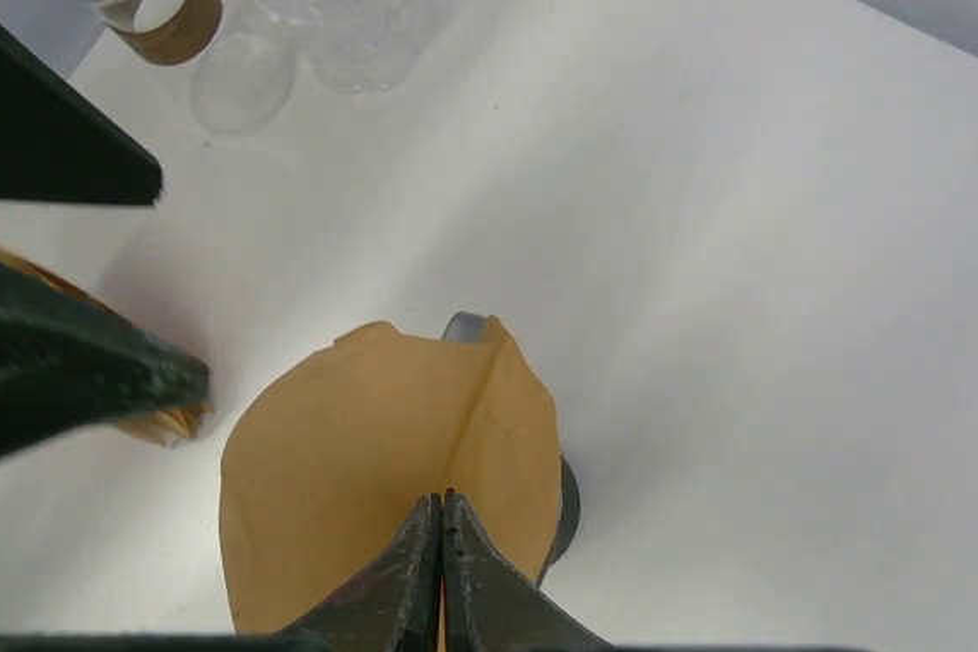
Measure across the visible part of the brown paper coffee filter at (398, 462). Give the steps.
Physical size ≈ 9.7 cm
Opposite edges: (221, 498), (556, 430)
Apparent size = √((556 - 221)² + (498 - 430)²) = 342 px
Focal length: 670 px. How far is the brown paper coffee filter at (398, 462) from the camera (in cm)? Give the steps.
Depth = focal length · physical size / apparent size = 670 · 9.7 / 342 = 19.0 cm
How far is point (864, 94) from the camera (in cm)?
39.8
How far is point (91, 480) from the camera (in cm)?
48.5
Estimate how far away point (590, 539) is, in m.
0.399
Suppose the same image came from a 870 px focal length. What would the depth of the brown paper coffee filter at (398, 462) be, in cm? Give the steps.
Depth = focal length · physical size / apparent size = 870 · 9.7 / 342 = 24.7 cm
